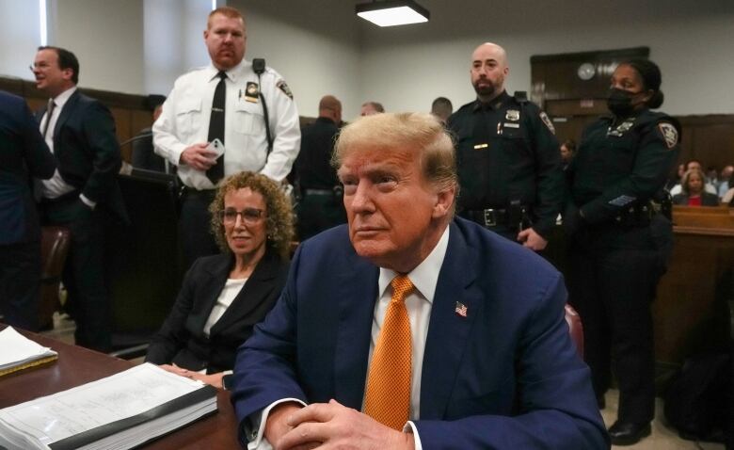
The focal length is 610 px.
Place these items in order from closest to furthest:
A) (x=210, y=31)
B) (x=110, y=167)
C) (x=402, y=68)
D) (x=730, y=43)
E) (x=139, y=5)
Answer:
(x=210, y=31)
(x=110, y=167)
(x=139, y=5)
(x=730, y=43)
(x=402, y=68)

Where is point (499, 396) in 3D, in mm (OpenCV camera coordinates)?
(238, 309, 1098)

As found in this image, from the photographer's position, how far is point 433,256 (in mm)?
1202

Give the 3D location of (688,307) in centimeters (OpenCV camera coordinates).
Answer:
(169, 43, 321)

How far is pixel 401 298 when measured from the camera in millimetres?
1169

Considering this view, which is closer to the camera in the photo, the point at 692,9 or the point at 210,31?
the point at 210,31

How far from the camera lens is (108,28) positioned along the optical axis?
645 centimetres

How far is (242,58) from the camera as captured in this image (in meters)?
2.84

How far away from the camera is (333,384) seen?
120 centimetres

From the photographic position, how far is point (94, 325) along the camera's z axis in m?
3.35

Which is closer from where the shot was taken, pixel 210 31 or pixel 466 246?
pixel 466 246

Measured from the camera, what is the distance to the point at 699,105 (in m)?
9.07

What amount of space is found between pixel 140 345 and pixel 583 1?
28.8 ft

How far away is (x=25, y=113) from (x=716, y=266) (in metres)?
3.46

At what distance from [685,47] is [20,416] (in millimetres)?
10017

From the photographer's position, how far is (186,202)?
109 inches

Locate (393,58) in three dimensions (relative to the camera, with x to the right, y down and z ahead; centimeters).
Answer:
(49, -304, 1114)

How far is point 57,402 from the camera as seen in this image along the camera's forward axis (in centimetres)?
105

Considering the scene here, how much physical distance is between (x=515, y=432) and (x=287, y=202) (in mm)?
1389

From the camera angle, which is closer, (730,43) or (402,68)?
(730,43)

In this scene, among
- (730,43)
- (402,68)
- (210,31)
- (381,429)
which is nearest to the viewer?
(381,429)

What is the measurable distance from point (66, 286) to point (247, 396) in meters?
2.72

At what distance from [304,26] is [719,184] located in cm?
662
